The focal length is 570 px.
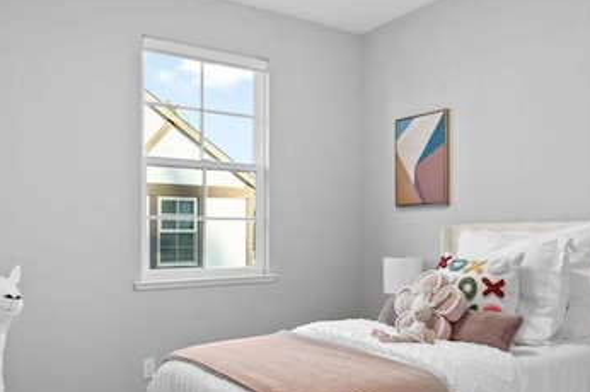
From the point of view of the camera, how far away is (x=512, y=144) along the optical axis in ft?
10.4

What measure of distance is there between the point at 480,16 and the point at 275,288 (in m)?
2.14

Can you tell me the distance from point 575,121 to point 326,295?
2.02 metres

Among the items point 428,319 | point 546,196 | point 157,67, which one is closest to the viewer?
point 428,319

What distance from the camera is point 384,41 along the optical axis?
163 inches

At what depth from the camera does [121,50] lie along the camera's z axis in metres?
3.34

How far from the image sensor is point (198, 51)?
3610mm

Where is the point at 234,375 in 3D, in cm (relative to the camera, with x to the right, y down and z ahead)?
(-20, 61, 187)

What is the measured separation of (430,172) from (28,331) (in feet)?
8.28

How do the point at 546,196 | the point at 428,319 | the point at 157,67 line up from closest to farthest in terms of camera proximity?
the point at 428,319
the point at 546,196
the point at 157,67

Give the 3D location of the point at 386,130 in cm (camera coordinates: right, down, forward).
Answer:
(66, -46, 408)

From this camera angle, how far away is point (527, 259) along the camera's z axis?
2.50 meters

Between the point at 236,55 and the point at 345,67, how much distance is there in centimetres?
92

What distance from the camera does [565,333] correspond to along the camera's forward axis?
2.45 meters

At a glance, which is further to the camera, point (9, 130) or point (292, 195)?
point (292, 195)

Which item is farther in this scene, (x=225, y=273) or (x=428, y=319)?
(x=225, y=273)

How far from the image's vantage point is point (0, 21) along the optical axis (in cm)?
300

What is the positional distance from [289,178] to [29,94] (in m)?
1.67

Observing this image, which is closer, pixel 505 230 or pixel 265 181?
pixel 505 230

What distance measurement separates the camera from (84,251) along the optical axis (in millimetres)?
3141

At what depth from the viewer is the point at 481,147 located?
3355mm

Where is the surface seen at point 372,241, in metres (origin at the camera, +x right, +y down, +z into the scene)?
(0.57, 0.34, 4.15)

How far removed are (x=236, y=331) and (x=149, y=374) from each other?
61cm
